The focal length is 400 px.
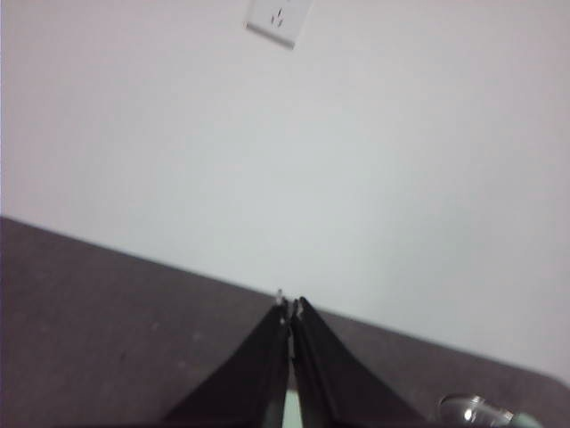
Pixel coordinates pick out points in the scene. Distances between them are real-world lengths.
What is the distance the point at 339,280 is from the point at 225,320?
0.27m

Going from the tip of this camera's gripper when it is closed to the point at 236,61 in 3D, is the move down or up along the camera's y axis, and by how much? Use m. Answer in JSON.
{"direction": "up", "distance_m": 0.289}

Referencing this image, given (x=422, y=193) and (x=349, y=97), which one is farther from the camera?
(x=422, y=193)

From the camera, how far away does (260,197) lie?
0.76 metres

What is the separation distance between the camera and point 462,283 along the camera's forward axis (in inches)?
35.82

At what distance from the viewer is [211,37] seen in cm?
67.3

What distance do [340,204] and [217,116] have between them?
28.6cm

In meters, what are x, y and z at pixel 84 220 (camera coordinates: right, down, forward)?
(-0.371, 0.011, 0.728)

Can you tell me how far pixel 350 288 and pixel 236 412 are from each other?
818 mm

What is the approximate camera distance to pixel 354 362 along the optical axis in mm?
84

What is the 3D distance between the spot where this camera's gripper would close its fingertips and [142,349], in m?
0.50

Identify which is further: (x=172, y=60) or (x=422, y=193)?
(x=422, y=193)

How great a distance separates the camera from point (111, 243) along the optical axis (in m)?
0.75

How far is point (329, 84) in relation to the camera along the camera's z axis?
0.73 meters

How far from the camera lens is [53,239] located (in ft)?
2.32

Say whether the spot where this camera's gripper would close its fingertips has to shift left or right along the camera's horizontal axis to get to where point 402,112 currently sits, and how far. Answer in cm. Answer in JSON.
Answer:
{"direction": "right", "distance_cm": 20.7}

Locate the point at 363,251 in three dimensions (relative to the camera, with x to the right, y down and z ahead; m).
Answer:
(0.149, 0.076, 0.838)

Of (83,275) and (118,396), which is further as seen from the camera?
(83,275)

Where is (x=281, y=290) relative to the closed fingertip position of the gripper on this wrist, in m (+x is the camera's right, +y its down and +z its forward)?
(-0.022, 0.128, 0.715)

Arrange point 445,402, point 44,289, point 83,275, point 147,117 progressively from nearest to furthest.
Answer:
point 445,402 → point 44,289 → point 83,275 → point 147,117

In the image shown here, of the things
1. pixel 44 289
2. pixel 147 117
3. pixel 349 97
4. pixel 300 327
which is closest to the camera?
pixel 300 327

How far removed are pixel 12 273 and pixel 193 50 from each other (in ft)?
1.44

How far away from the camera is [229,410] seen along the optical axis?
7.0 centimetres

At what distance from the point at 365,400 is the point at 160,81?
2.296ft

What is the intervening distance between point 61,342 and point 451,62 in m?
0.77

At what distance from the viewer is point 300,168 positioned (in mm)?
761

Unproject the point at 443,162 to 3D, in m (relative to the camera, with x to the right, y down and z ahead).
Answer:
(0.300, -0.103, 0.806)
